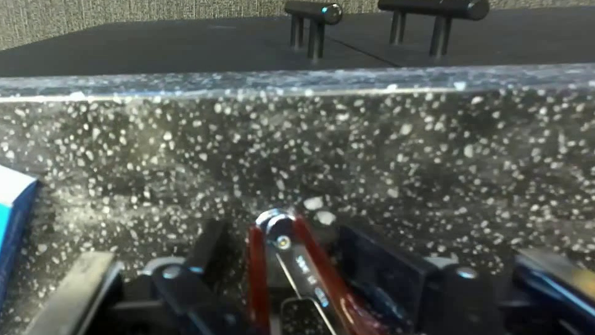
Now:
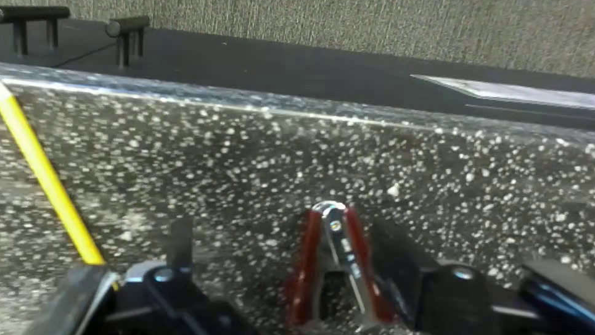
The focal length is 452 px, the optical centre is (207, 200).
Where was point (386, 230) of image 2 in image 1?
on the gripper
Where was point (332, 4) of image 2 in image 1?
out of view
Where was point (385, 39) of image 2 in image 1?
out of view
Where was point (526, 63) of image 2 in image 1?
out of view
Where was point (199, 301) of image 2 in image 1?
on the gripper
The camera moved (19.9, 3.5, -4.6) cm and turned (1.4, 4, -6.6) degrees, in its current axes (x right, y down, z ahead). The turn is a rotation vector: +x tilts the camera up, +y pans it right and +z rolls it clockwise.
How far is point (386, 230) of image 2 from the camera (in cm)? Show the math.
Same point in image 1: it moves with the camera, so can't triangulate
Estimated depth: about 15.7 cm
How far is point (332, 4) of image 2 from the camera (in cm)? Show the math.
Same point in image 1: out of view, so can't triangulate
Estimated depth: about 95.7 cm
